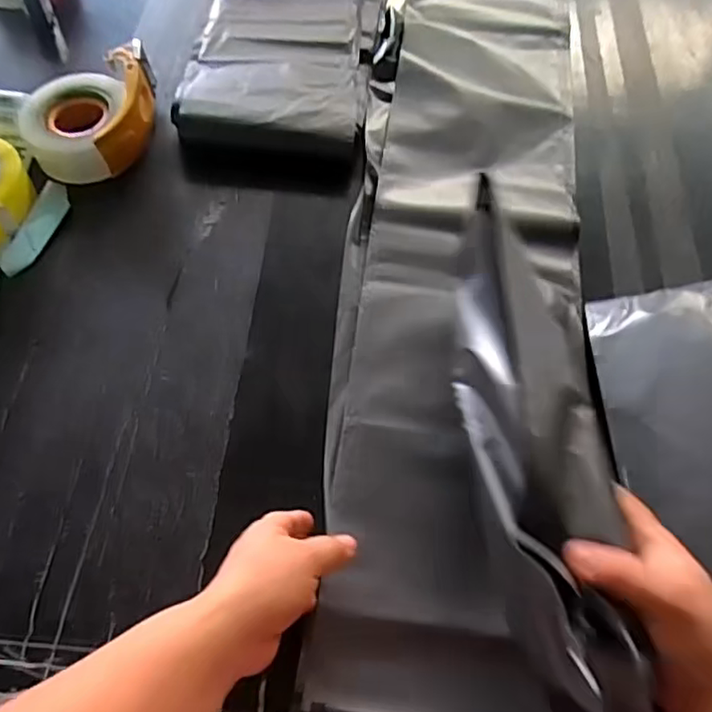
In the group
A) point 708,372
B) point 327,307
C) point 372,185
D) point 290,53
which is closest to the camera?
point 708,372

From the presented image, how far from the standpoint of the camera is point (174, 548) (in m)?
0.49

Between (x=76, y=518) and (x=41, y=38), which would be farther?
(x=41, y=38)

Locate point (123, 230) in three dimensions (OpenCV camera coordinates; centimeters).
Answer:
(-25.2, -13.4, 66.3)

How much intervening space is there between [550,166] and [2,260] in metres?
0.61

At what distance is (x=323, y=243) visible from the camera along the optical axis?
66.9 cm

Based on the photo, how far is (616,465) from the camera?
53.7 centimetres

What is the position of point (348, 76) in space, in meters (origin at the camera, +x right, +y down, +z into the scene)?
(-0.011, -0.340, 0.784)

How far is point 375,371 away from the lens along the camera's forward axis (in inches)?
22.71

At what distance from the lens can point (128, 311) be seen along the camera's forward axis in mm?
607

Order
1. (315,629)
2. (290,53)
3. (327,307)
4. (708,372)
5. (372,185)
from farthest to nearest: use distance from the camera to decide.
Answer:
(290,53), (372,185), (327,307), (708,372), (315,629)

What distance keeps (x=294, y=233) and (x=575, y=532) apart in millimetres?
421

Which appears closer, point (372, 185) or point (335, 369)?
point (335, 369)

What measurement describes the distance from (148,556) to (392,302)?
32.1 cm

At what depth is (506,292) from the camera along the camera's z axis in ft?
1.58

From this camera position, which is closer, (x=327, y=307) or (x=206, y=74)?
(x=327, y=307)

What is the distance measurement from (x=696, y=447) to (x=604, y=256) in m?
0.26

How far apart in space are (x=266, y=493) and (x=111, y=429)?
5.95 inches

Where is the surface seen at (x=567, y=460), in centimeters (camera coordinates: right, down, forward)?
(13.6, 6.9, 41.5)

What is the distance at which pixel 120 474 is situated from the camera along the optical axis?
0.52 meters

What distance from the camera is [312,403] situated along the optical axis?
1.861 feet

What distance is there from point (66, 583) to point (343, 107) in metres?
0.58

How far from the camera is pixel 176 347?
59.1 cm
